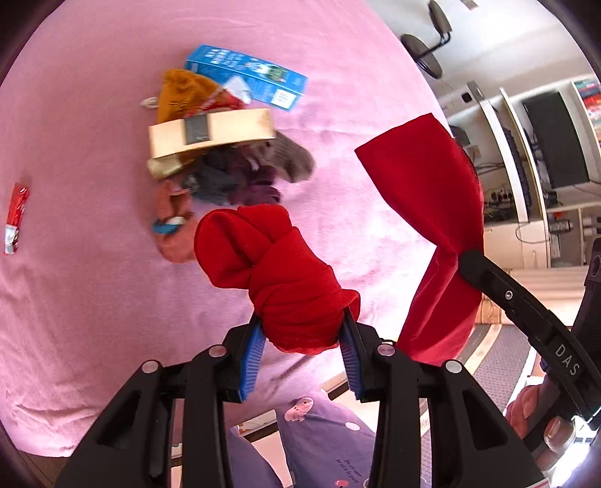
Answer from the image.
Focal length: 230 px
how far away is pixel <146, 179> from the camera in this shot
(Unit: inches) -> 8
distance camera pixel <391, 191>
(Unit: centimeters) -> 10
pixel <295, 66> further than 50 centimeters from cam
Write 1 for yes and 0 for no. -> 0
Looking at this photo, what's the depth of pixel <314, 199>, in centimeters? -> 28
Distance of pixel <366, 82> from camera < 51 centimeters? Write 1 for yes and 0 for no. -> 1
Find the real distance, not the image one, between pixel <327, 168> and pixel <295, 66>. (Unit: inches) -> 8
